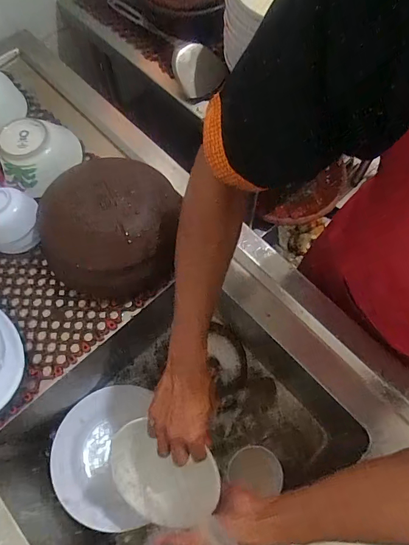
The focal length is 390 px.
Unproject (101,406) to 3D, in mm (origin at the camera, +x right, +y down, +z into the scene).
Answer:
(-187, 243, 705)

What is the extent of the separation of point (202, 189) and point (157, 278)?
20.2cm

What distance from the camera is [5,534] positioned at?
1.563 ft

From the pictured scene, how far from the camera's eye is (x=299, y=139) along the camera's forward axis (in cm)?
43.5

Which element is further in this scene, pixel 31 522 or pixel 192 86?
pixel 192 86

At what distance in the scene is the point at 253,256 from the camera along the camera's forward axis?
606 millimetres

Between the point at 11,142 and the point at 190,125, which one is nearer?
the point at 11,142

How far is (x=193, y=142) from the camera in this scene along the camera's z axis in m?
0.840

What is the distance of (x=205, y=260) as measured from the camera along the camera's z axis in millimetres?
429

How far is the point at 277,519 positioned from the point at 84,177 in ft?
1.640

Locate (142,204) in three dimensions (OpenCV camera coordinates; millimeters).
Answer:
(-88, -96, 546)

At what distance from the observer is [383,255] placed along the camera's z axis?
0.447m

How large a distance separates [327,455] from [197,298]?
17.32 inches

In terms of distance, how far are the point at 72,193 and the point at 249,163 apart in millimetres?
257

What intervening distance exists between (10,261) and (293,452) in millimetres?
580

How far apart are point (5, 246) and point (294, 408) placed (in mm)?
567

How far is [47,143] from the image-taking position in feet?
2.106

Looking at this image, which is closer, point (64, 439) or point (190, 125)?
point (64, 439)

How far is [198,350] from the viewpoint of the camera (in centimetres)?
46.0

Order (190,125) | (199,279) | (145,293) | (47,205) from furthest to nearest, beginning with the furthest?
(190,125)
(145,293)
(47,205)
(199,279)

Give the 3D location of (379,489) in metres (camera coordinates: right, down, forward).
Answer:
(0.172, 0.214, 0.382)

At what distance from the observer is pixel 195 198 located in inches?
15.94

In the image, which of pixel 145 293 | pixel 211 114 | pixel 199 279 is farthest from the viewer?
pixel 145 293
